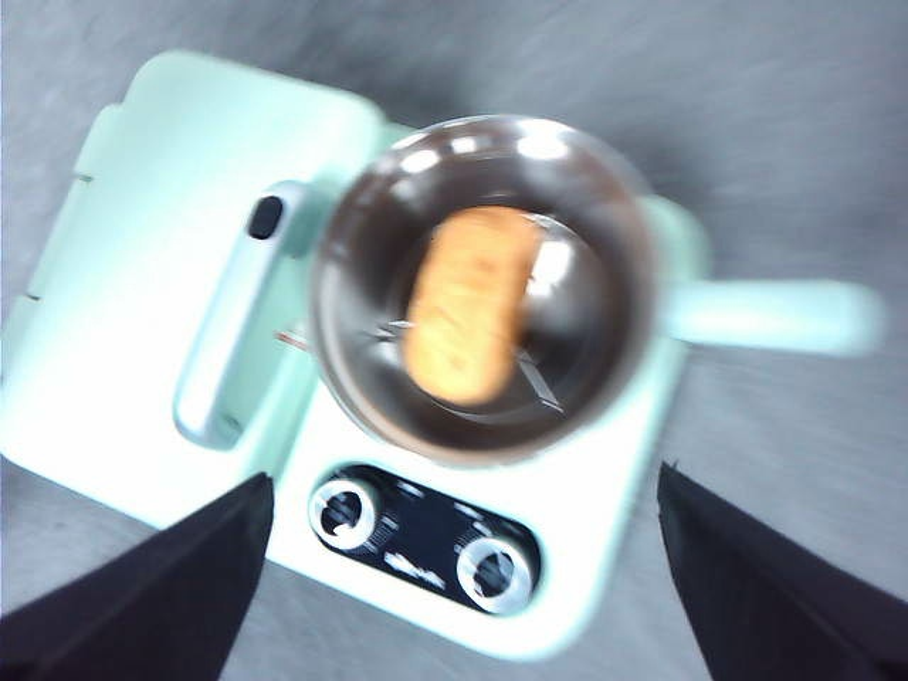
The fingertips would draw level with the potato after a forward move of 6.3in.
